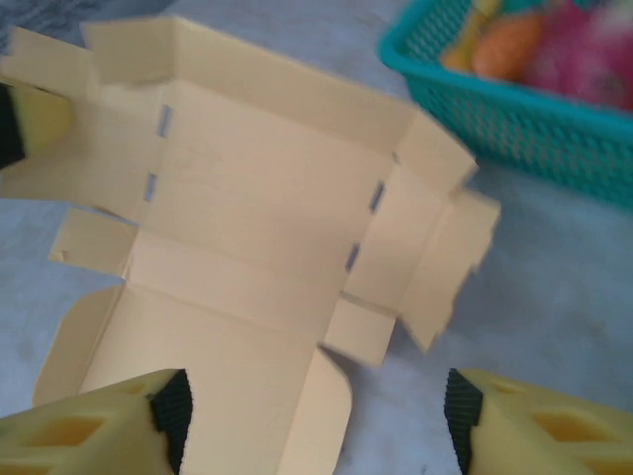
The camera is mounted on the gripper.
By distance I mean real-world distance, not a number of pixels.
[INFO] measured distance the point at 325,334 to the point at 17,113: 22.0 centimeters.
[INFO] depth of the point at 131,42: 21.2 centimeters.
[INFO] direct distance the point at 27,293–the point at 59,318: 5.8 centimeters.
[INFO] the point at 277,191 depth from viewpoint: 25.8 centimeters.
